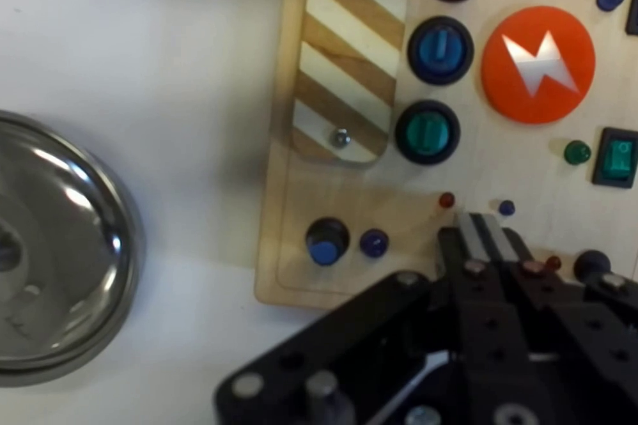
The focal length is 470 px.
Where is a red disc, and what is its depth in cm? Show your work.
Pixel: (538, 66)
Opposite edges: (534, 123), (542, 7)
Size in the image = sqrt((542 - 534)^2 + (123 - 7)^2) = 116 px
Actual size: about 3.9 cm
Depth = focal length * actual size / size in the image = 470 * 3.9 / 116 = 15.8 cm
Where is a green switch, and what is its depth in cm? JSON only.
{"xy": [619, 158], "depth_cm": 16.9}
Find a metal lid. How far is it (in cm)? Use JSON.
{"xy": [46, 247], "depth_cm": 16.1}
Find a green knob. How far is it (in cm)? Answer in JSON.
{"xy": [427, 131], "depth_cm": 16.0}
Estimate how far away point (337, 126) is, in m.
0.157
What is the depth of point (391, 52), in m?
0.154
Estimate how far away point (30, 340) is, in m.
0.168
